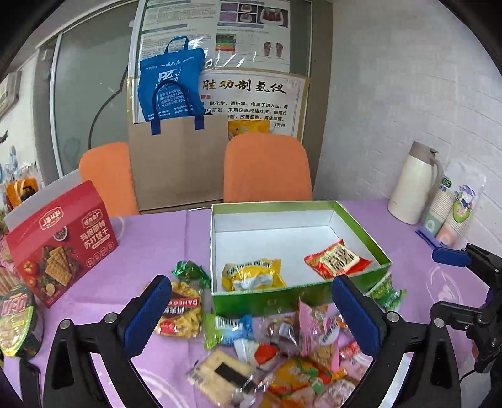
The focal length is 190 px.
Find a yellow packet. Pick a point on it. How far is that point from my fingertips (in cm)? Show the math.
Where the fingertips would meet: at (251, 271), depth: about 13.1 cm
Yellow packet: at (262, 274), depth: about 24.8 cm
Ahead = object depth - fingertip depth = 24.8 - 13.1 = 11.7 cm
Right of the fingertips: about 1.4 cm
Down from the fingertips: about 3.6 cm
Straight-line distance = sqrt(ahead^2 + right^2 + down^2) = sqrt(11.7^2 + 1.4^2 + 3.6^2) = 12.3 cm
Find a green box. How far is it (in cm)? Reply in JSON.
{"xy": [290, 231], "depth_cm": 42.1}
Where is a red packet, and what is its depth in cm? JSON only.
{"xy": [337, 260], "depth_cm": 29.9}
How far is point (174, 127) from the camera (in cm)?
64.9
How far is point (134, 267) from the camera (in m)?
0.303
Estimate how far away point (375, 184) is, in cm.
70.8
